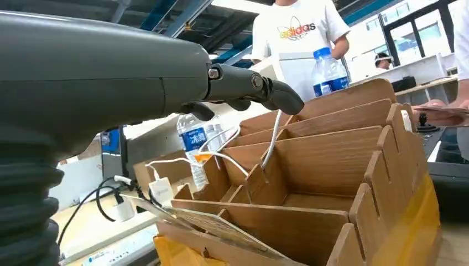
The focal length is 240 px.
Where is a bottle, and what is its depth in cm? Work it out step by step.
Location: (331, 81)
Edge pixels: (312, 74), (343, 65)
Apparent size = sqrt((343 - 312)**2 + (74 - 65)**2) = 32 px
Actual size ~ 5.8 cm
Distance from the camera = focal length * actual size / apparent size = 240 * 5.8 / 32 = 43.5 cm
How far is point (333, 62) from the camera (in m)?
0.45
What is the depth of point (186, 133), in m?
0.57
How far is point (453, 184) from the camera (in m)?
0.19
